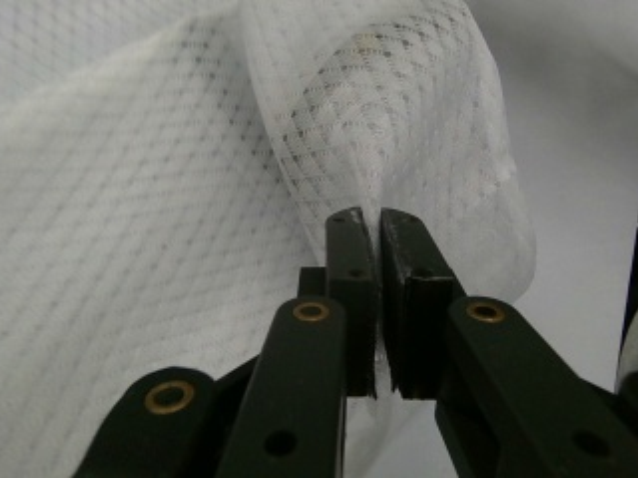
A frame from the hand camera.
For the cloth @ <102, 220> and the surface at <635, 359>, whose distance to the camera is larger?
The surface at <635, 359>.
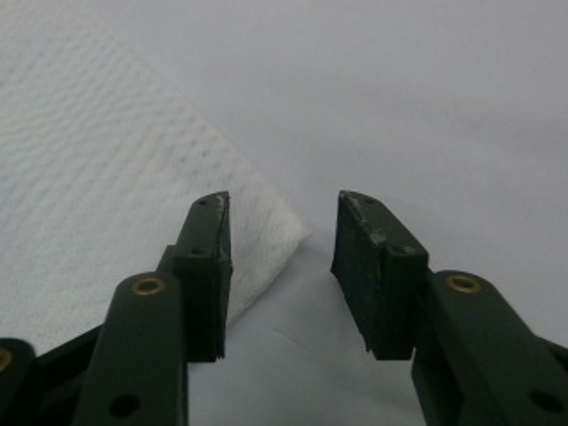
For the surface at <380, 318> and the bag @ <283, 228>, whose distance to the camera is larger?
The bag @ <283, 228>.
